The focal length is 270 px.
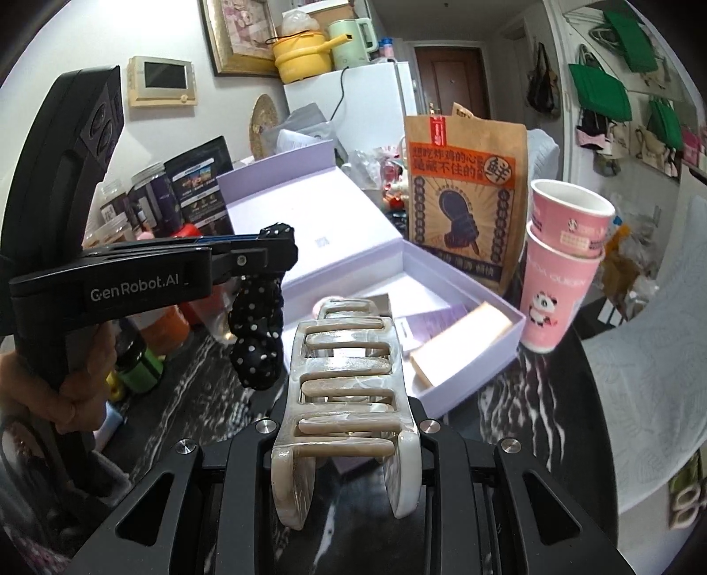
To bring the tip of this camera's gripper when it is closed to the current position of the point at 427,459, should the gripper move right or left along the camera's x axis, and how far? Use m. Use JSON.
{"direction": "right", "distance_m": 0.023}

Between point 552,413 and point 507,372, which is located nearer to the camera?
point 552,413

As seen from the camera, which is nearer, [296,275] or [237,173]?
[296,275]

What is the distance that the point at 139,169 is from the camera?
386mm

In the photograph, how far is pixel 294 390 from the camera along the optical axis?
3.30 inches

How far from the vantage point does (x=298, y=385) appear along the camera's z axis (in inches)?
3.37

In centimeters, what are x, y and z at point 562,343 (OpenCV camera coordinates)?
(26.3, 5.0, 25.5)

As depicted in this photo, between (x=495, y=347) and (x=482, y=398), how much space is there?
5.8cm

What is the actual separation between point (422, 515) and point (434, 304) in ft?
0.840

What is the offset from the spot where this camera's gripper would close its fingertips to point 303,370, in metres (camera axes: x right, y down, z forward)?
(-0.016, -0.013, -0.040)

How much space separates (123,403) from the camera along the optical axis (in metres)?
0.297

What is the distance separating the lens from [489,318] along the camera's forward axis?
9.53 inches

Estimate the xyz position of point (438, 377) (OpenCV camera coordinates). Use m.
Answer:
(0.078, 0.065, 0.222)

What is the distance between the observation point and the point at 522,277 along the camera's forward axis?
36.0 centimetres

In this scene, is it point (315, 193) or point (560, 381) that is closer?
point (560, 381)

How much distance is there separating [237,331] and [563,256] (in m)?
0.248

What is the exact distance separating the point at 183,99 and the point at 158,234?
0.474 m

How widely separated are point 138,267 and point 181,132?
0.744 metres

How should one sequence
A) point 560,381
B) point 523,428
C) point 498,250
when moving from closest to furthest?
1. point 523,428
2. point 560,381
3. point 498,250

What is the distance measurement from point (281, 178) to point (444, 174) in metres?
0.293

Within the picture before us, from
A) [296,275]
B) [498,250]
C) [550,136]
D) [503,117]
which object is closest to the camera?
[498,250]

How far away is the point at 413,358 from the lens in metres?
0.246

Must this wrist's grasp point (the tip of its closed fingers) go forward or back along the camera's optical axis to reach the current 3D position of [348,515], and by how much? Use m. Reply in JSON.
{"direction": "forward", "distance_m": 0.045}

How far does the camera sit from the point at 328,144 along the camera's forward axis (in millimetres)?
448

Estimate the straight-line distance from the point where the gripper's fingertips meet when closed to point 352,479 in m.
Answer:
0.137

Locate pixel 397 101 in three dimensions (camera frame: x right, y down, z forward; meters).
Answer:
(0.187, -0.765, 0.818)

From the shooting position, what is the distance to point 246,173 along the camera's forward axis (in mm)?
413
